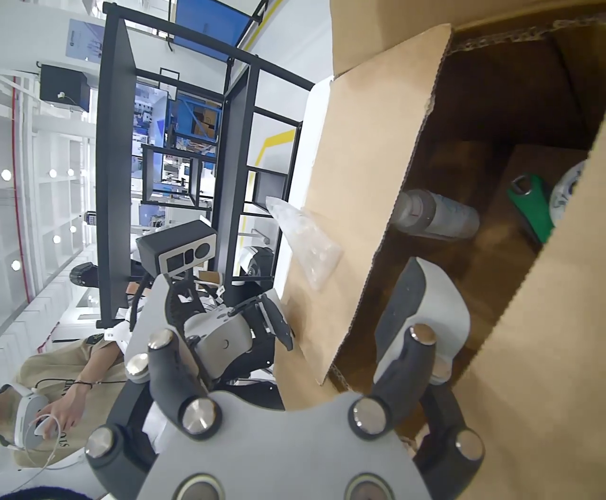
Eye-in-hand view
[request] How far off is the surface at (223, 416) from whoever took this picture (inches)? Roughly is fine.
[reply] Looks like 2 in.
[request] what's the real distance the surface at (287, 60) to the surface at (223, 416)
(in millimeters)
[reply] Approximately 2525 mm.
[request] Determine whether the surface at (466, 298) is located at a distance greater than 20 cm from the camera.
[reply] Yes
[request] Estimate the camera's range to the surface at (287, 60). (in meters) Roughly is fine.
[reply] The surface at (287, 60) sits about 1.94 m away.
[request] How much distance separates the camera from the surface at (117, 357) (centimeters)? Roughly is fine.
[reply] It's roughly 80 cm from the lens.
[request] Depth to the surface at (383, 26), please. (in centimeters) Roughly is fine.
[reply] Roughly 14 cm from the viewpoint.
